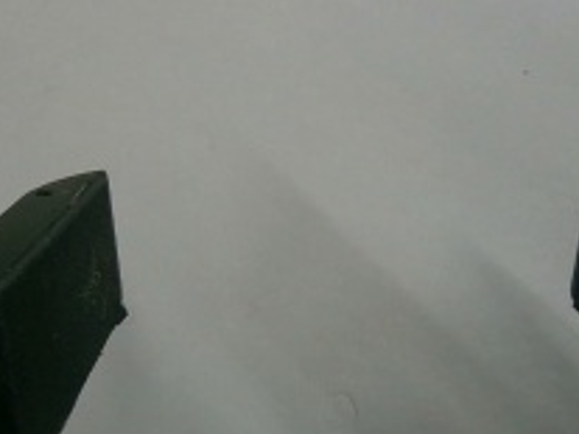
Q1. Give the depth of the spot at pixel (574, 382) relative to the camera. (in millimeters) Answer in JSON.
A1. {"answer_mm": 112}

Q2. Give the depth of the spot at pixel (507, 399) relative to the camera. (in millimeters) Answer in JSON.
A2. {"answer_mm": 113}

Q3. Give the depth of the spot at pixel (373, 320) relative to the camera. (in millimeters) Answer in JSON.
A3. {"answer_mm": 126}

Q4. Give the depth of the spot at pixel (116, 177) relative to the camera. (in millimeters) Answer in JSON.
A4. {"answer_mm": 157}

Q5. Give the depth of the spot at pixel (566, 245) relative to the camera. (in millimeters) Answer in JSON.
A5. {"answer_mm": 124}

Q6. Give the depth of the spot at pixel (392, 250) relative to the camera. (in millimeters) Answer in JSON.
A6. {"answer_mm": 132}

